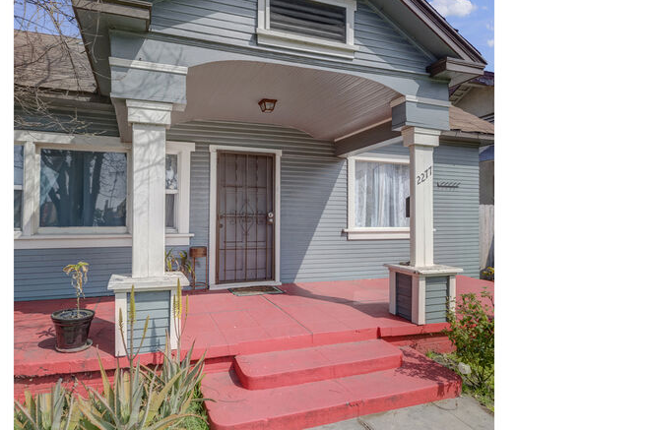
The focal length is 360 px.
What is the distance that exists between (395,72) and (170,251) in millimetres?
3648

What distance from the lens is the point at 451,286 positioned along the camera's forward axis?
434cm

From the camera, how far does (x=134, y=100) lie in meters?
2.76

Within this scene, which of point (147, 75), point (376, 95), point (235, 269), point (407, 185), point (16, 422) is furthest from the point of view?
point (407, 185)

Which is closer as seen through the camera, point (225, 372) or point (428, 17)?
point (225, 372)

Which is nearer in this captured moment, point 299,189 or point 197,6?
point 197,6

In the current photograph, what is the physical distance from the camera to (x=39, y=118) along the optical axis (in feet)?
13.1

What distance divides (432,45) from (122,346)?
171 inches

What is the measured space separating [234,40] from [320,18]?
1.02 meters

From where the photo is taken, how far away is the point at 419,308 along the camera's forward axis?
4.08m

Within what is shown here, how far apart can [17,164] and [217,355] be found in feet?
12.0

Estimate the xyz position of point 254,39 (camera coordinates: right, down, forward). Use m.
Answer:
(-0.67, -1.68, 3.44)

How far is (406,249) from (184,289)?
4020 mm

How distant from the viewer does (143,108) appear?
9.13 ft

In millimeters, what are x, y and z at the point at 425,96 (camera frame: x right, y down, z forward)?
(1098, -1318, 4363)

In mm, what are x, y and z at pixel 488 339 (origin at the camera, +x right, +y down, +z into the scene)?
(1334, 1043, 3337)

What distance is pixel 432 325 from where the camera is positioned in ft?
13.5

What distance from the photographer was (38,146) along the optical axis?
406 centimetres

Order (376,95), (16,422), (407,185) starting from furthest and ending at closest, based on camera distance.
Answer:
(407,185) > (376,95) > (16,422)

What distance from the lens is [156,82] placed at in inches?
112

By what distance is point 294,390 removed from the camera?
2811 millimetres

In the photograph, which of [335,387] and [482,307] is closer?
[335,387]

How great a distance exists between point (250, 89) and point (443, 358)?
11.8 feet
